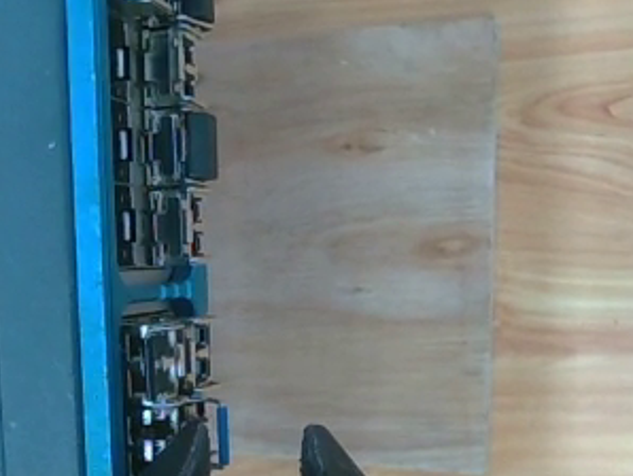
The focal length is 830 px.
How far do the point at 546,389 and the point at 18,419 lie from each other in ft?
1.080

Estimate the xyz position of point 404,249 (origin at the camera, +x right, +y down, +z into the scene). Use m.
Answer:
(0.044, 0.007, 0.422)

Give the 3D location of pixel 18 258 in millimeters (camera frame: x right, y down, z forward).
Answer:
(-49, 3, 132)

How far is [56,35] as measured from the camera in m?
0.131

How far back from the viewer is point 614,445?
15.95 inches

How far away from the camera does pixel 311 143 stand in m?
0.437

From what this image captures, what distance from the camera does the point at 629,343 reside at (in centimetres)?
40.4

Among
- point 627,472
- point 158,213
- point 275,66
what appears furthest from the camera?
point 275,66

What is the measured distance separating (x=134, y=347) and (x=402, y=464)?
0.312 metres

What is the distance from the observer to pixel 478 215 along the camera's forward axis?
41.3 centimetres

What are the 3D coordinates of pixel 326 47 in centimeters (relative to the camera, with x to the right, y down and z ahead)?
(0.4, -9.6, 43.8)

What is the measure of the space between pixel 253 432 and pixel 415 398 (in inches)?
3.58

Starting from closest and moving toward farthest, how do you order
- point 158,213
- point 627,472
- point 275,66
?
1. point 158,213
2. point 627,472
3. point 275,66

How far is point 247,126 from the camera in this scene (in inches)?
17.60

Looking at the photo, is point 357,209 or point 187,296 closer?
point 187,296

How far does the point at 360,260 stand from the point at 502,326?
79 millimetres

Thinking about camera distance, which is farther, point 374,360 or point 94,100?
point 374,360

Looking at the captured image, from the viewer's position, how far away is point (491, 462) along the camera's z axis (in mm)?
422

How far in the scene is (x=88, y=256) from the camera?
12.9cm

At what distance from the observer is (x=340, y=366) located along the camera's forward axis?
43.1 cm

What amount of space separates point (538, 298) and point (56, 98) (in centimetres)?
32.7

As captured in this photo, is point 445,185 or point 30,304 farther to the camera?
point 445,185

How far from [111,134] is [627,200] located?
12.76 inches
